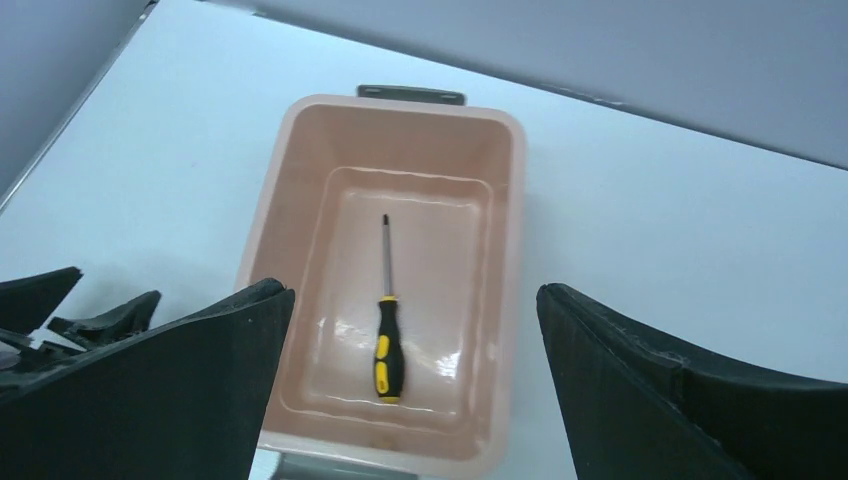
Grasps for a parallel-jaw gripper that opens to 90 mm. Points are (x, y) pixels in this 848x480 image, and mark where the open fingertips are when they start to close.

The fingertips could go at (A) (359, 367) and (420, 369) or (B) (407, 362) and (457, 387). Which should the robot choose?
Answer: A

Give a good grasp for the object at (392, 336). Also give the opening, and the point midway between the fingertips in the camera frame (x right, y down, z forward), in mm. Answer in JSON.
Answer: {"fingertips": [[358, 360], [420, 353]], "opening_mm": 62, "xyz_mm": [-31, 119, 432]}

